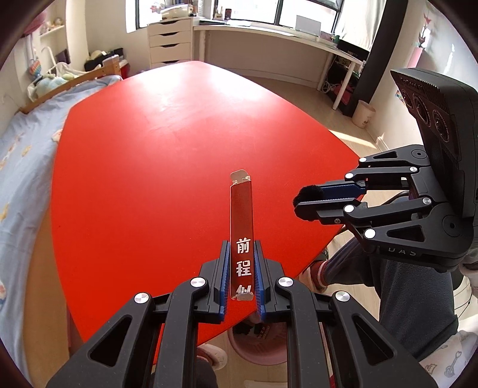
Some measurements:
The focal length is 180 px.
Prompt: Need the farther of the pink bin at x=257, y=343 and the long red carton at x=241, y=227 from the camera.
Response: Probably the pink bin.

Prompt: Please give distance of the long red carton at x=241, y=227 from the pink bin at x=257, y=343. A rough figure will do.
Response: Looks like 55cm.

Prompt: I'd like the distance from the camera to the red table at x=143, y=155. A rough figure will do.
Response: The depth is 24cm.

